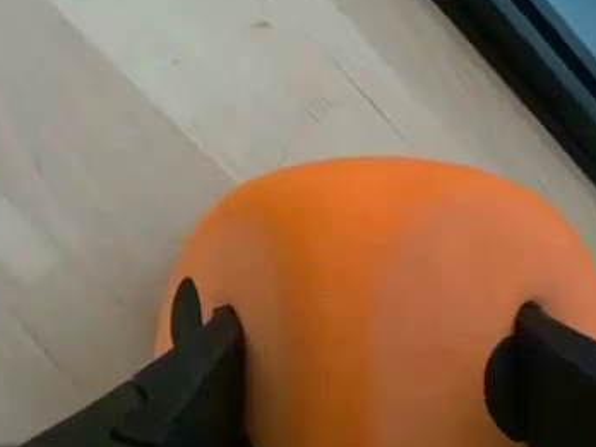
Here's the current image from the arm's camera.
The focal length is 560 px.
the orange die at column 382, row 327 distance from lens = 8 cm
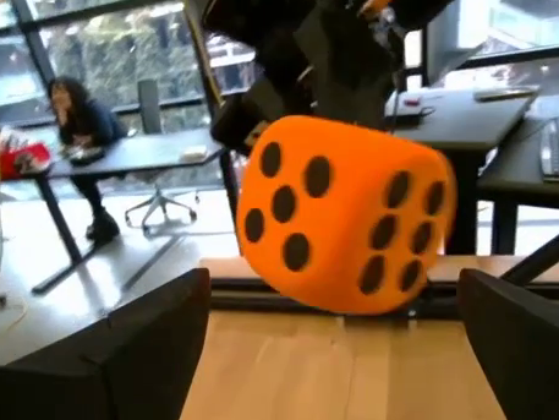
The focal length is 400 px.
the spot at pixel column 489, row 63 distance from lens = 304 cm
